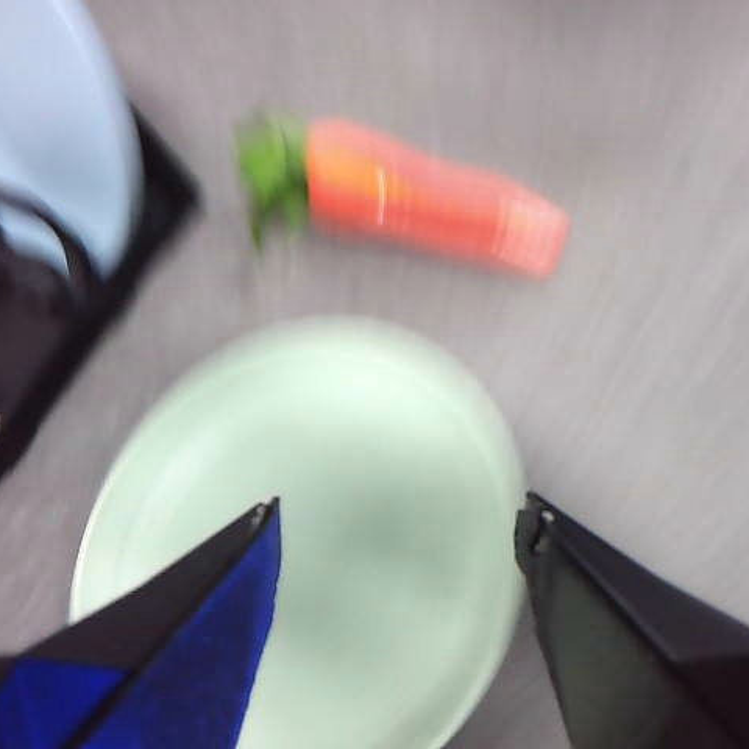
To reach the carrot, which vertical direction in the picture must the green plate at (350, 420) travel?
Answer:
up
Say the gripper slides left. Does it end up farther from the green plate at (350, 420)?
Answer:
no
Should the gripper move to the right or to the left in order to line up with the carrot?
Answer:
left
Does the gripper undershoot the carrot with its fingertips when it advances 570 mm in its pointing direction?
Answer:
no
